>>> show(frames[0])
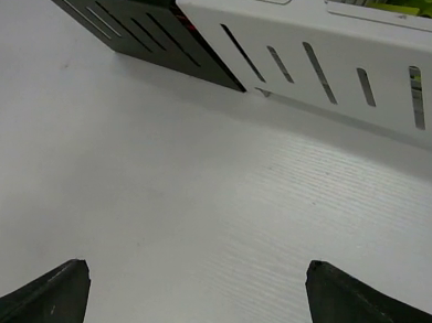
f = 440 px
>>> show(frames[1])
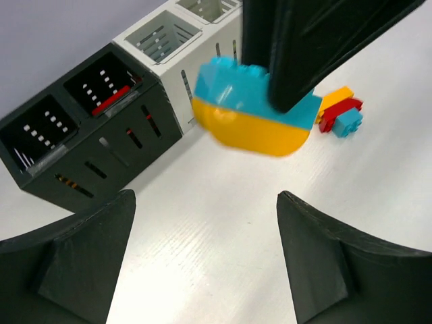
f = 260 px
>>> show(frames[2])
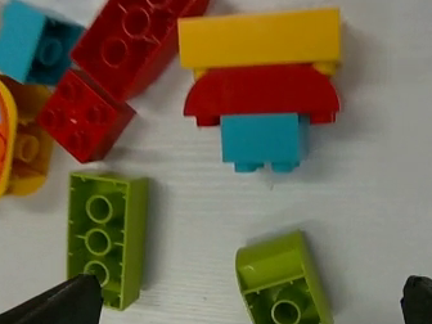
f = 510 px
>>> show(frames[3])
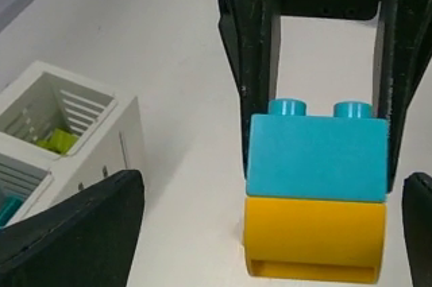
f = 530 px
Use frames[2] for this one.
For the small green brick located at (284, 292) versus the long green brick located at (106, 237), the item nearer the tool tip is the small green brick.
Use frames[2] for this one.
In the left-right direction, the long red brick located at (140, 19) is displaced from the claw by 4.6 cm to the left.
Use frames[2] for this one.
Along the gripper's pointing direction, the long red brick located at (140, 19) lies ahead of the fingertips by 12.0 cm.
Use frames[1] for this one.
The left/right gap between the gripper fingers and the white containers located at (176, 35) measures 5.1 cm to the left.
